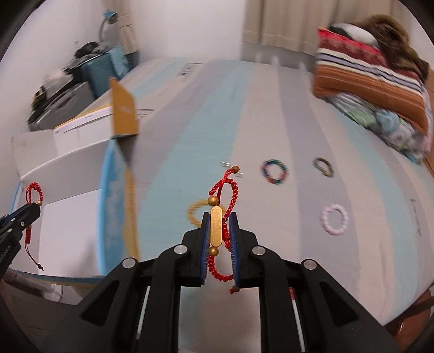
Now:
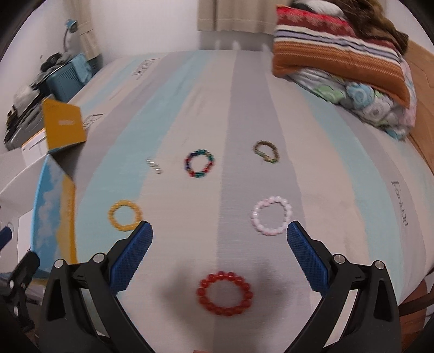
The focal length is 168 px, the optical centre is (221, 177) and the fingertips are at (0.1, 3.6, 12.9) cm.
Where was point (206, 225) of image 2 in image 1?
[290, 225]
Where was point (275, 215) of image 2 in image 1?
[336, 219]
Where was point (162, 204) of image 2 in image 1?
[248, 206]
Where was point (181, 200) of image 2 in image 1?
[266, 203]
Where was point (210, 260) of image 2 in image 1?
[296, 255]
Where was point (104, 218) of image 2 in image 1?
[182, 217]
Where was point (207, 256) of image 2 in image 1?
[293, 252]
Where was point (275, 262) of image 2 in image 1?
[339, 255]
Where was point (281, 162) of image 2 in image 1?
[335, 177]
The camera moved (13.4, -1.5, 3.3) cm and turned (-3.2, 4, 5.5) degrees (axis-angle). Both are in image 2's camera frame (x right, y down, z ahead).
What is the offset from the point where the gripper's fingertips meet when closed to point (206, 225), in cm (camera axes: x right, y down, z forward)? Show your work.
In image 1: (290, 225)
Lens distortion: too large to triangulate
Depth by eye ~ 25.4 cm
Right of the camera ~ -2.2 cm
Down from the camera ~ 7.5 cm
From the fingertips = (right, down, depth) - fingertips = (-2.2, 7.5, 25.4) - (0.1, 3.6, 12.9) = (-2.3, 3.9, 12.5) cm
Would the fingertips close on that exact spot? no
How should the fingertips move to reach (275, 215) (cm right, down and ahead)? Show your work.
In image 1: (336, 219)
Lens distortion: too large to triangulate
Depth by eye ~ 26.3 cm
Right of the camera ~ 9.0 cm
Down from the camera ~ 6.4 cm
From the fingertips = (right, down, depth) - fingertips = (9.0, 6.4, 26.3) - (0.1, 3.6, 12.9) = (8.9, 2.8, 13.4) cm
Would the fingertips close on that exact spot? no
